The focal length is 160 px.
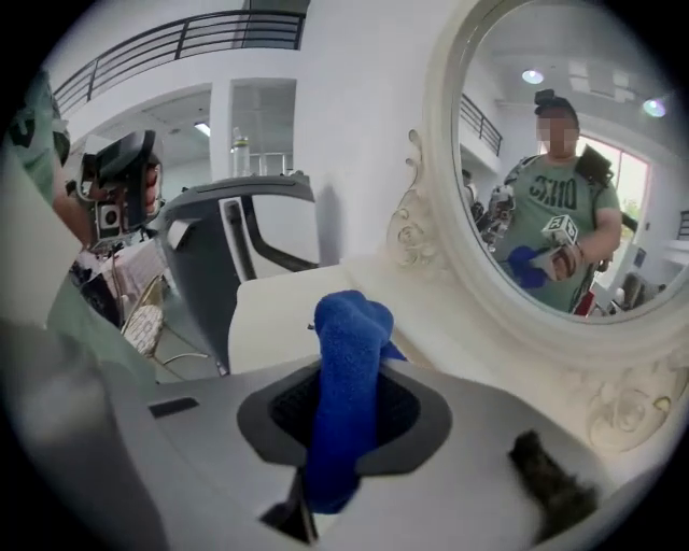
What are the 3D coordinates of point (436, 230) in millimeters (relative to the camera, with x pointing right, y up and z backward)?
(172, 85, -282)

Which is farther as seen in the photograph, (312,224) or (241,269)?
(312,224)

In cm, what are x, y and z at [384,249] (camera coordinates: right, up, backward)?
(10.8, 7.3, -44.6)

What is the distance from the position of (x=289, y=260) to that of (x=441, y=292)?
0.558 metres

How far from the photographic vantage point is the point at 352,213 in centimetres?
65.0

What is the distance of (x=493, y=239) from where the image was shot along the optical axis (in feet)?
0.702

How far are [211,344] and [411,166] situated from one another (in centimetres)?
103.4

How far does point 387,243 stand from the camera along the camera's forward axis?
43.0 cm

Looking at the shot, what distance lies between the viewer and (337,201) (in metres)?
0.764

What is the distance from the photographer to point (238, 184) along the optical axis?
17.96 inches

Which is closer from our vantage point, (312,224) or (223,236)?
(223,236)

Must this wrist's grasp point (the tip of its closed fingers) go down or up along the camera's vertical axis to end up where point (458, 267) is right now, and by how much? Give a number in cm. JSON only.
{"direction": "up", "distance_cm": 6.7}

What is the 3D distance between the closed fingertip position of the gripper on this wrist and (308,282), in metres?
0.405

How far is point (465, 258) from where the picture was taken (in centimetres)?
23.7

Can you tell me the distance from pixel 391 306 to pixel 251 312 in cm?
33.6

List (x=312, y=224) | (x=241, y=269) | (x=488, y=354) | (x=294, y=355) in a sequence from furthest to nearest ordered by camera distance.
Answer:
(x=312, y=224), (x=241, y=269), (x=294, y=355), (x=488, y=354)

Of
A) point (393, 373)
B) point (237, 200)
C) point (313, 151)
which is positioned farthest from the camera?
point (313, 151)

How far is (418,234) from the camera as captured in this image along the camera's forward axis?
322 mm

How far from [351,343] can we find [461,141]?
14.42 inches

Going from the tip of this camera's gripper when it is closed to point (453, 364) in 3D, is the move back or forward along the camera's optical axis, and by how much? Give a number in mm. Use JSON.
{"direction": "forward", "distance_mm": 84}

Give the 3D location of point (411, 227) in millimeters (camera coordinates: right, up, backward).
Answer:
(143, 104, -334)

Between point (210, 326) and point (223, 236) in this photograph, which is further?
point (210, 326)

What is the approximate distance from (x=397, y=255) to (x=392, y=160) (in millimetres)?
267

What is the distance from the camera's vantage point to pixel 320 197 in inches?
38.99

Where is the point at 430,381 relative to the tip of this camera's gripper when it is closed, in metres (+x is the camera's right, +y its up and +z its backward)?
(0.047, 0.002, 0.042)

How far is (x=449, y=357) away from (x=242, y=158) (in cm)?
91.1

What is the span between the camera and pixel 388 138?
373 mm
